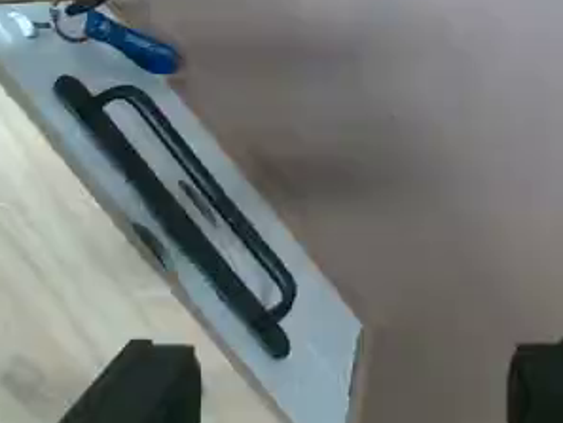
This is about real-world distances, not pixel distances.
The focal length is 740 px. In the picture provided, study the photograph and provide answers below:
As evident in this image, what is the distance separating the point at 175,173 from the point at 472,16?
245 millimetres

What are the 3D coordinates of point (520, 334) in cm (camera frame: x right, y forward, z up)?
(19.6, 59.3, -10.2)

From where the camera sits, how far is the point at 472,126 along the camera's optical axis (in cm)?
55.0

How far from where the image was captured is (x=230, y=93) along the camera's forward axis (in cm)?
57.9

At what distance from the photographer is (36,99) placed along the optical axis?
402mm

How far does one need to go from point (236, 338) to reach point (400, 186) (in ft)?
0.688

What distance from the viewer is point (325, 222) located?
596 mm

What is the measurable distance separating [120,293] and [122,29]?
18.1 centimetres

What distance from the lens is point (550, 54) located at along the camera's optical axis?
521 millimetres

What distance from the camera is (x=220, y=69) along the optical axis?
1.885ft

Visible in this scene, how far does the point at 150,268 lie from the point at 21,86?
0.115m

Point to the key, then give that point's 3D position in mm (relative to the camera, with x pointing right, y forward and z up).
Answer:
(129, 40), at (-99, 498, 114)

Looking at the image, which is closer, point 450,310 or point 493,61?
point 493,61

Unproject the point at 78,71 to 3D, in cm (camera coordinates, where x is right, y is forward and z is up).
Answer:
(-12.0, 45.7, 8.5)

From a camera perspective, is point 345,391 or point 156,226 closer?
point 156,226

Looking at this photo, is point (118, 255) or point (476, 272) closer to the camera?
point (118, 255)

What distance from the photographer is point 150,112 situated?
425 mm

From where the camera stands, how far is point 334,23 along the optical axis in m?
0.547
